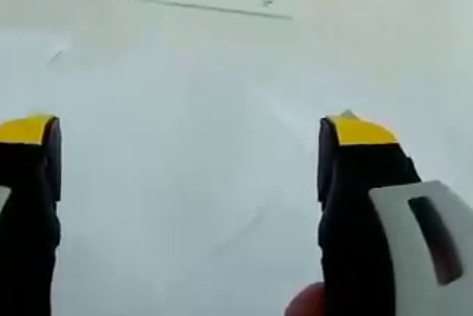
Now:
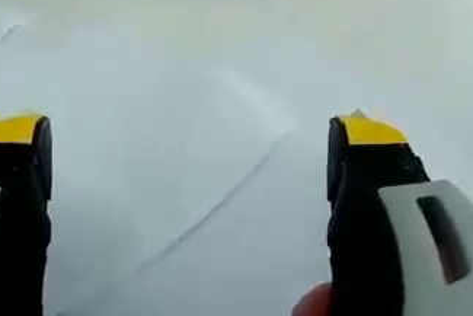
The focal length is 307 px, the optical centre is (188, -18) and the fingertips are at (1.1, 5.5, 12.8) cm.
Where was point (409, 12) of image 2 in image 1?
[420, 35]
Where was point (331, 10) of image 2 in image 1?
[352, 35]
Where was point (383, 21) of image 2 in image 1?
[397, 44]
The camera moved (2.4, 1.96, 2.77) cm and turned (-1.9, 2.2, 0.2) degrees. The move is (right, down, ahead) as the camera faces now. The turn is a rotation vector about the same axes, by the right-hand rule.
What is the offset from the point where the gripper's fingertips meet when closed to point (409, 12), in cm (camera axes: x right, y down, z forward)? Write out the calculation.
Match in image 1: (420, 35)
Lens distortion: too large to triangulate
Depth ≈ 21.5 cm
Right of the camera ≈ 19.2 cm
Down from the camera ≈ 2.6 cm
From the fingertips = (right, down, depth) - fingertips = (19.2, 2.6, 21.5) - (1.1, 5.5, 12.8) = (18.1, -2.9, 8.7) cm
Between the fingers? no
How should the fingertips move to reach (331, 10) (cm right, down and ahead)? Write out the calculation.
Match in image 1: (352, 35)
Lens distortion: too large to triangulate
Depth ≈ 24.1 cm
Right of the camera ≈ 12.2 cm
Down from the camera ≈ 2.4 cm
From the fingertips = (right, down, depth) - fingertips = (12.2, 2.4, 24.1) - (1.1, 5.5, 12.8) = (11.1, -3.1, 11.3) cm
Between the fingers? no
